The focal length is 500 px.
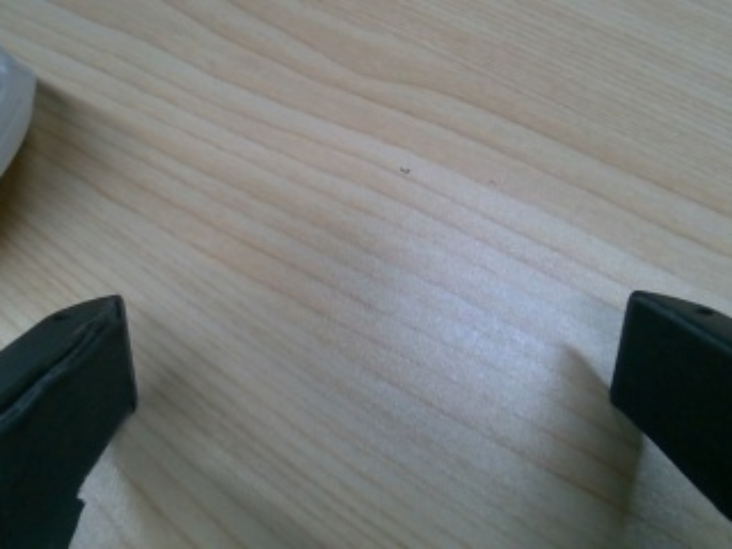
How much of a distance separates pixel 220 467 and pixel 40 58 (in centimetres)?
12.2

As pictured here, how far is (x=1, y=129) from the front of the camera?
3.52 inches

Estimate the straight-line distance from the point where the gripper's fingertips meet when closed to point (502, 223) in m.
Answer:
0.037

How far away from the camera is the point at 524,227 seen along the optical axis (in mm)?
117

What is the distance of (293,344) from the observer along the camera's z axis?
3.97 inches

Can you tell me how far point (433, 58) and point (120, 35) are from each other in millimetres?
89

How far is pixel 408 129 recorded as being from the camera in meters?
0.127

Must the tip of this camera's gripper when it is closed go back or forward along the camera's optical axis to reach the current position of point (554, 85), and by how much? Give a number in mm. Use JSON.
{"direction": "forward", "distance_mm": 24}

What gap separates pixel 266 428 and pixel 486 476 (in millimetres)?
42

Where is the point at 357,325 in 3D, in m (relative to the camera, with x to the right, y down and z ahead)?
(-0.002, 0.011, 0.104)

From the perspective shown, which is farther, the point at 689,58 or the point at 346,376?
the point at 689,58

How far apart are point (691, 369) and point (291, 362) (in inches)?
2.63

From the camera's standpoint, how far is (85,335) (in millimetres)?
67

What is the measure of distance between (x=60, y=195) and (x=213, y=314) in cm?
5.0

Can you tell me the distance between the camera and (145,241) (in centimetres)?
10.8

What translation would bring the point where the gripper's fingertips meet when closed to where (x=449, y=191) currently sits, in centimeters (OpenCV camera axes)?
(1.9, -2.8, 0.7)

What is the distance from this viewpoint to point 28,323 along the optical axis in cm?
9.8

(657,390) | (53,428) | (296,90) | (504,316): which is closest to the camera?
(53,428)

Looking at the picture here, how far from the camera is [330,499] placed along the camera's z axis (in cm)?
8.9

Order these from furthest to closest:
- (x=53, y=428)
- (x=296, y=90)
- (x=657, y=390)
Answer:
(x=296, y=90) → (x=657, y=390) → (x=53, y=428)

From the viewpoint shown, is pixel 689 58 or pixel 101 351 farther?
pixel 689 58

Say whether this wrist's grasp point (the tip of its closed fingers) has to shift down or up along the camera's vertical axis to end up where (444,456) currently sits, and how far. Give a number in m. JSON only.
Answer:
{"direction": "down", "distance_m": 0.026}

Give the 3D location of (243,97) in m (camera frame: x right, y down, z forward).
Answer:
(-0.032, -0.047, 0.128)

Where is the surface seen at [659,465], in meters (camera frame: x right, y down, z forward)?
(0.055, 0.036, 0.096)

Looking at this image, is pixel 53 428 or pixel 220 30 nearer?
pixel 53 428

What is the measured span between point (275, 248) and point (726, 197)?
0.108 metres

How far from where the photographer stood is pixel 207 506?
87 millimetres
